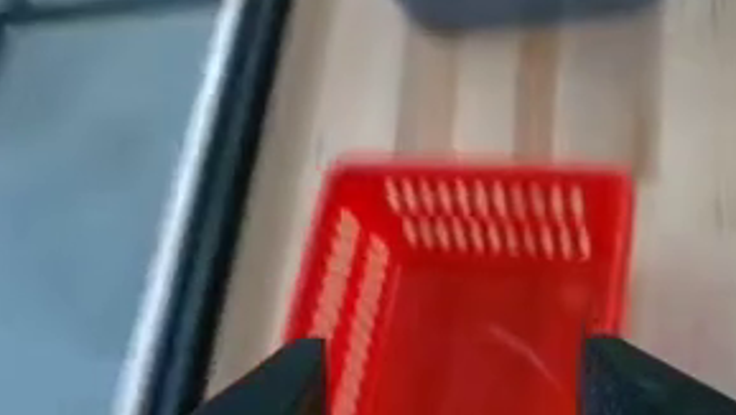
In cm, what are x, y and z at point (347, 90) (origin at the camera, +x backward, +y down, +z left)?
(-40.9, -5.7, 1.0)

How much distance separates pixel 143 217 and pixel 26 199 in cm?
34.1

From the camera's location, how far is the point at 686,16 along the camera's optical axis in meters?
0.356

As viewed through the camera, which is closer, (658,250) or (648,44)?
(658,250)

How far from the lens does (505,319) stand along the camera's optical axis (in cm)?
32.9

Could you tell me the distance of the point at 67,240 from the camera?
1.742 metres

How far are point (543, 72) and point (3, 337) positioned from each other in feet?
5.227

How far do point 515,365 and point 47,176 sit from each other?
171.6 cm

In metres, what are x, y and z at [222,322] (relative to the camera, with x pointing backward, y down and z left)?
(-0.378, 0.053, 0.066)

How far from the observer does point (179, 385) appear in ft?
1.161

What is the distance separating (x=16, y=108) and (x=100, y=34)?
0.876 feet

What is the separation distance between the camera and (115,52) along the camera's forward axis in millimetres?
1938

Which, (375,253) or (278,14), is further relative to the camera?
(278,14)

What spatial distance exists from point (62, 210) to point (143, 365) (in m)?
1.526

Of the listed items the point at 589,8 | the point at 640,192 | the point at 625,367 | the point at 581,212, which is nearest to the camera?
the point at 625,367

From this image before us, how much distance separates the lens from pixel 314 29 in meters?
0.435

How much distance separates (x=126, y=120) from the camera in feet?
5.992

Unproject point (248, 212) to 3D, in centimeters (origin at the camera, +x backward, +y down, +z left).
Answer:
(-40.0, 0.3, 5.7)

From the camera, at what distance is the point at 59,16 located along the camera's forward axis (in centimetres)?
207.5

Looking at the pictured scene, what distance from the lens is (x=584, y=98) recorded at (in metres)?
0.358

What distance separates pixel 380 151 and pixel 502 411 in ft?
0.442

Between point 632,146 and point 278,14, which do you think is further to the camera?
point 278,14

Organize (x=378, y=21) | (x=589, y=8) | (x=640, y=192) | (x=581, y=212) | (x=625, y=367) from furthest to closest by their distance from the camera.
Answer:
(x=378, y=21), (x=589, y=8), (x=640, y=192), (x=581, y=212), (x=625, y=367)
